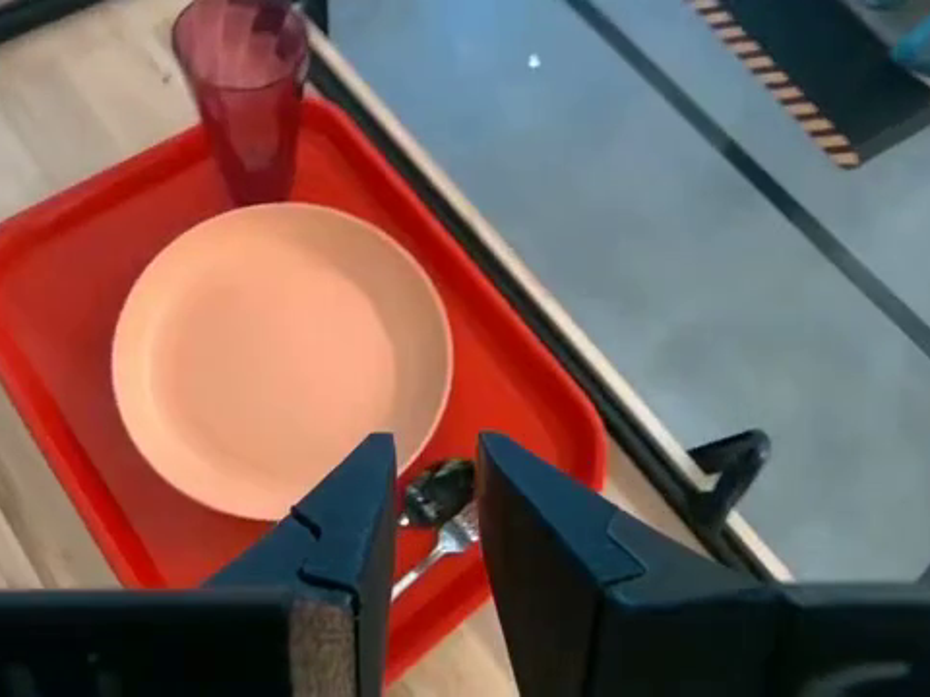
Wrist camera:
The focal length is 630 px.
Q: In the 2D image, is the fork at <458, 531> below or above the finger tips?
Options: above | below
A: below
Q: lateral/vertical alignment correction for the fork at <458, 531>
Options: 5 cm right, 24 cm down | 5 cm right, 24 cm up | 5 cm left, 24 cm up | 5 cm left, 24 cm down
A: 5 cm right, 24 cm down
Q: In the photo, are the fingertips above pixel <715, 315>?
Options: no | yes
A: no
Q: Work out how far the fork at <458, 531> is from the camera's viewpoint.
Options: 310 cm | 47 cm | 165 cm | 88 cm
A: 47 cm
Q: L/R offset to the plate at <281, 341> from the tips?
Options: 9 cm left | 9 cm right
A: 9 cm left
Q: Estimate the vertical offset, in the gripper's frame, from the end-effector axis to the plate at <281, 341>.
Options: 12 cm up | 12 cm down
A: 12 cm down
